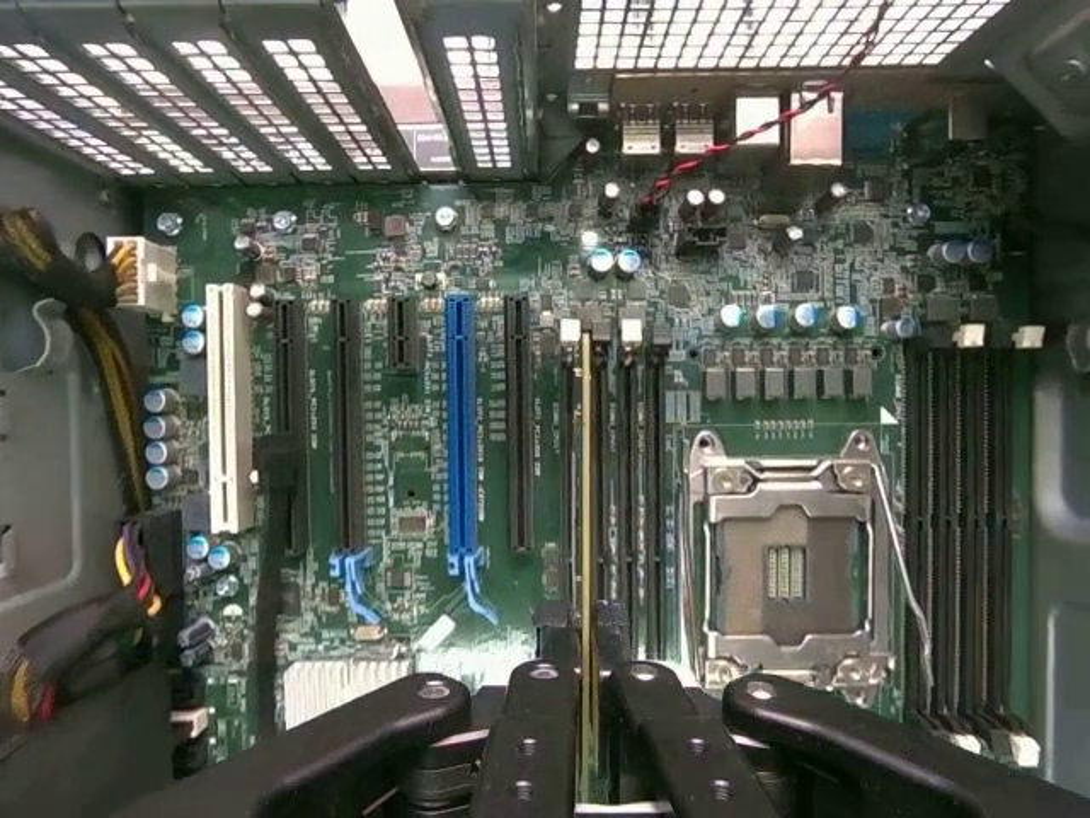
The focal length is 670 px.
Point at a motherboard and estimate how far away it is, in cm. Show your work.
Pixel: (452, 409)
Edge pixels: (153, 454), (1028, 426)
Span in the image = √((1028 - 153)² + (454 - 426)²) = 875 px
Real span ≈ 31.9 cm
Depth = focal length × real span / span in the image = 670 × 31.9 / 875 = 24.4 cm
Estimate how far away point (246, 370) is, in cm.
24.0
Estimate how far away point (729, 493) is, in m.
0.242
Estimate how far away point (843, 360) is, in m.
0.244
